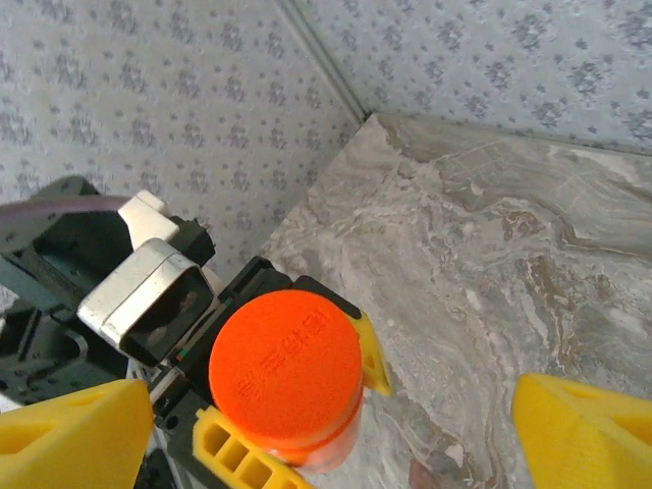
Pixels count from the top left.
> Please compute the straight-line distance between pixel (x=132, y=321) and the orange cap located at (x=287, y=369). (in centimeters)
6.0cm
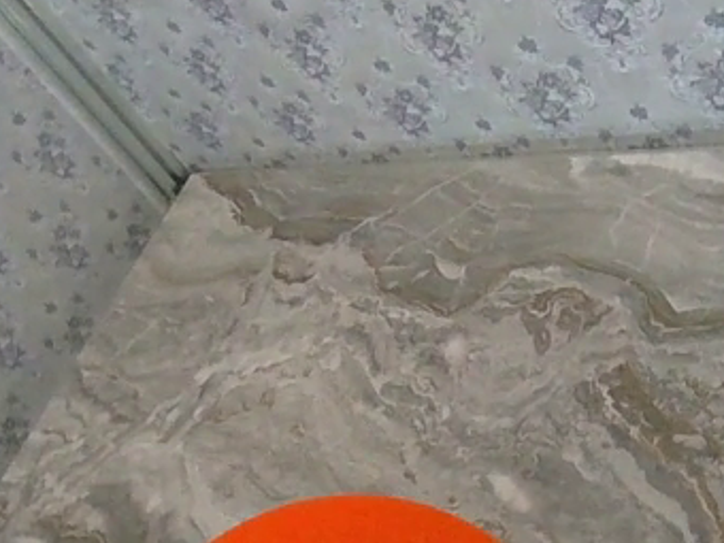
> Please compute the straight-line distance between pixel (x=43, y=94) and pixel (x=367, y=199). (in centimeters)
33.1cm
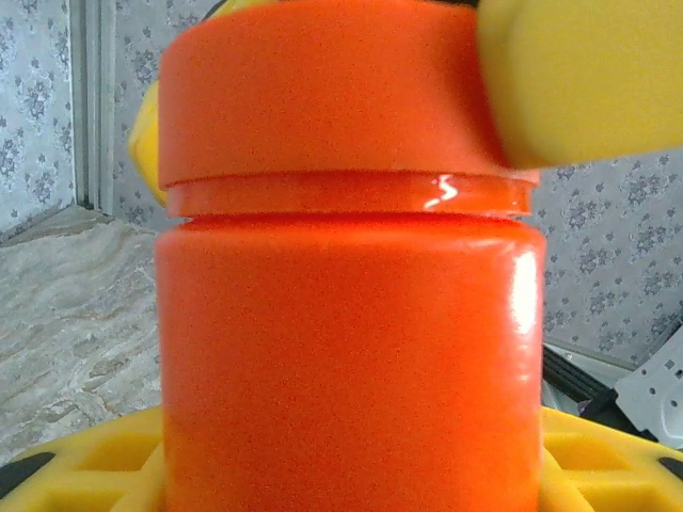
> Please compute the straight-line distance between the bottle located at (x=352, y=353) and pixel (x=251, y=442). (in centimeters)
1.7cm
